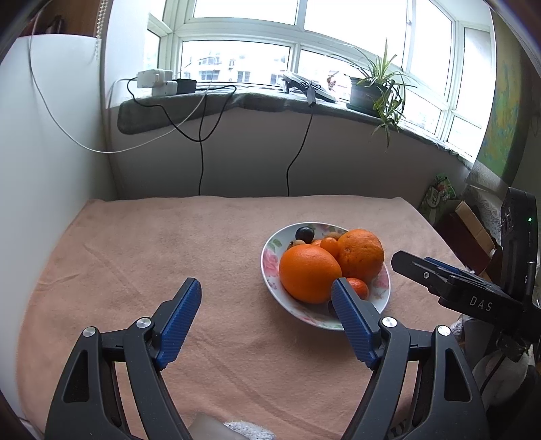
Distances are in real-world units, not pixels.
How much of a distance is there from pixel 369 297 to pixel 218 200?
313 mm

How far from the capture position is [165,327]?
69mm

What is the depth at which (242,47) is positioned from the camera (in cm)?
88.0

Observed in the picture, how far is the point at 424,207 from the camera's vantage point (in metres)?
0.752

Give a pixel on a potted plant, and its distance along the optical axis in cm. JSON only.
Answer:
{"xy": [370, 91], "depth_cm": 47.6}

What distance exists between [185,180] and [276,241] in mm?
341

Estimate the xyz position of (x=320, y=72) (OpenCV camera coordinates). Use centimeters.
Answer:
(34.1, -95.7, 101.3)

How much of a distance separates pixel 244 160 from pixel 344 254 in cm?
35.6

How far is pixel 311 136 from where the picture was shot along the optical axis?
49.8cm

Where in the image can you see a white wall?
(44, 169)

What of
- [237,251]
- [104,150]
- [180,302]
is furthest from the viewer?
[104,150]

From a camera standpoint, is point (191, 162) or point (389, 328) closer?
point (389, 328)

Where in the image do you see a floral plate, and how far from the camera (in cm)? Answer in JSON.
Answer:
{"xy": [271, 267], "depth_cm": 25.2}

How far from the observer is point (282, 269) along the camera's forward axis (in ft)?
0.752

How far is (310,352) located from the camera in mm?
189

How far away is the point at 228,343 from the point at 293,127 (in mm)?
477

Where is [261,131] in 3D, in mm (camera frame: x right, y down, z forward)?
(-11, -227, 467)

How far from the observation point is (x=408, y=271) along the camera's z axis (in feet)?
0.441

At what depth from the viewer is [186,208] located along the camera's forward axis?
14.24 inches

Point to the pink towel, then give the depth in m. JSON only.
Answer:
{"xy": [152, 244], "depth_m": 0.287}
